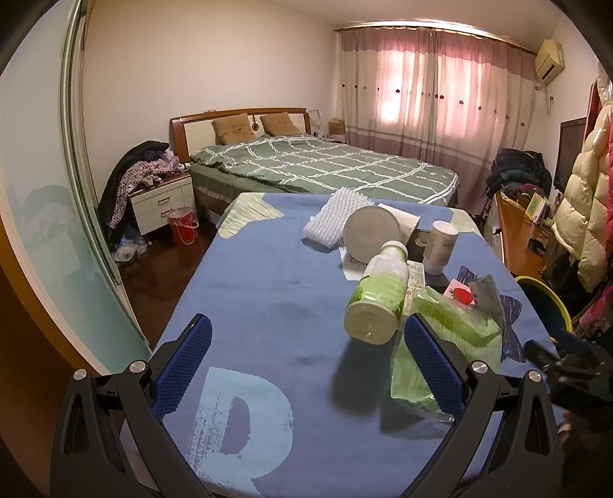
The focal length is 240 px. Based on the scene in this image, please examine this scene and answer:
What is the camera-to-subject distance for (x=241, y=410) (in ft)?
0.603

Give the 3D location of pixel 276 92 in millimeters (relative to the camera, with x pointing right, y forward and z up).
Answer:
(-348, 2454, 2019)

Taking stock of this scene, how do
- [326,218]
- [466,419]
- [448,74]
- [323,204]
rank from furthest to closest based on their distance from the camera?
1. [448,74]
2. [323,204]
3. [326,218]
4. [466,419]

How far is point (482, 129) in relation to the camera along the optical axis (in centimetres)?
196.2

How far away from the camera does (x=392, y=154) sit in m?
2.967

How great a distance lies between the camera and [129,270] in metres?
1.472

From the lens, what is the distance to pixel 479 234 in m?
0.467

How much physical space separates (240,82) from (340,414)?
2.894 metres

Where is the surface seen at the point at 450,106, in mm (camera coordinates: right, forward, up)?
(1850, 2129, 1857)

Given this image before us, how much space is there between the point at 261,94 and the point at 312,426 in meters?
3.023

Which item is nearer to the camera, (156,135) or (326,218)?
(326,218)

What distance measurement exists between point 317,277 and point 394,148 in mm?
3224

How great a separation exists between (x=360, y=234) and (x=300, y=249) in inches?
4.26

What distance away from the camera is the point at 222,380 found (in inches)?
8.21

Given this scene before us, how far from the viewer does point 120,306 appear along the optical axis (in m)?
0.793

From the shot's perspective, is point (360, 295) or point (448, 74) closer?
point (360, 295)

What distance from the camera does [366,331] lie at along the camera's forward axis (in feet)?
0.690

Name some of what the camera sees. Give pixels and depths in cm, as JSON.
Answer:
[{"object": "blue table cloth", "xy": [268, 307], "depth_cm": 29.9}, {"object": "green checked cover", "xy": [326, 164], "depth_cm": 173.0}, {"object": "round white lid", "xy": [370, 233], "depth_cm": 36.6}, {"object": "green plastic wrapper", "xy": [448, 330], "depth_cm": 20.5}, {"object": "red bucket", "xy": [184, 230], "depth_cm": 170.5}, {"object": "white bubble sheet", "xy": [333, 214], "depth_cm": 44.0}]
